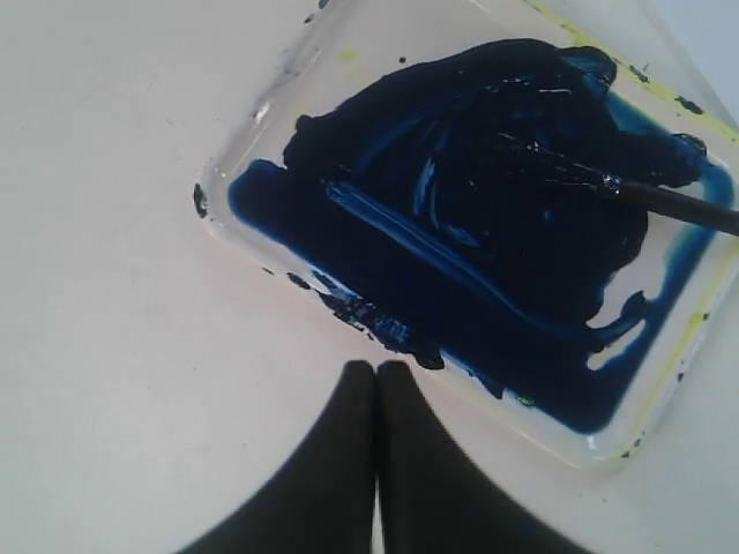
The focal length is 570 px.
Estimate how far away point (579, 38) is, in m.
0.31
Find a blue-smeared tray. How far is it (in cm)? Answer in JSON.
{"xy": [560, 305], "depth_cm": 30.0}
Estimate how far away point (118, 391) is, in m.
0.28
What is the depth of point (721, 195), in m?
0.31
